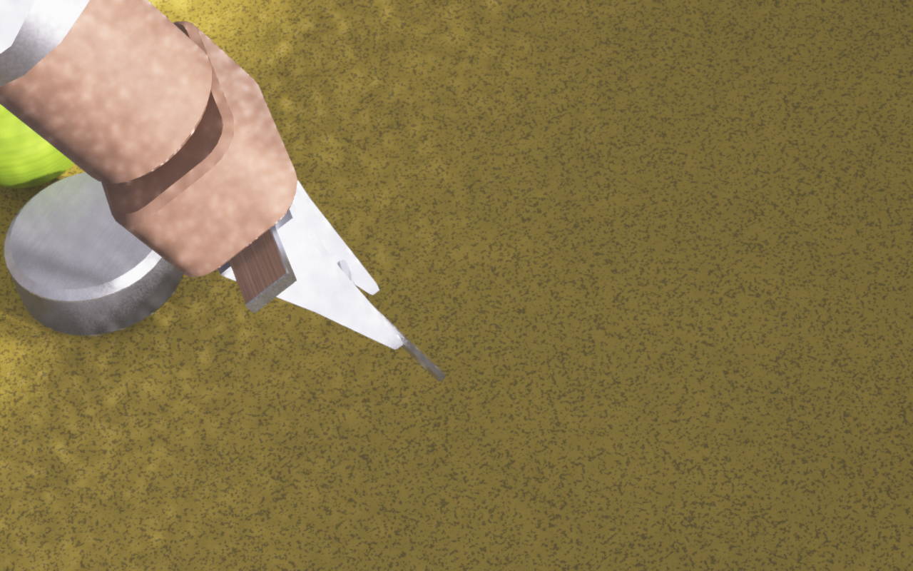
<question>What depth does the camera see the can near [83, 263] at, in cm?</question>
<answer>~103.7cm.</answer>
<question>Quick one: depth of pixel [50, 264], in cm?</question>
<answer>~103.9cm.</answer>
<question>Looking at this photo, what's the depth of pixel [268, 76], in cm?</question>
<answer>~115.5cm.</answer>
